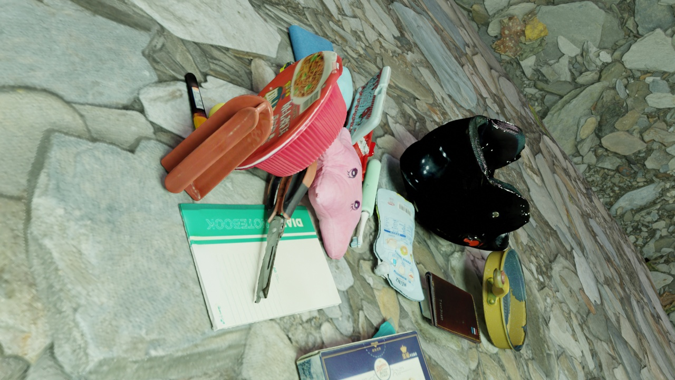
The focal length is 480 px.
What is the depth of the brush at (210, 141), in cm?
53.3
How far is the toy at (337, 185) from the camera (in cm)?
69.4
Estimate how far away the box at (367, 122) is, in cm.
86.6
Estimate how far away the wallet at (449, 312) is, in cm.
82.0
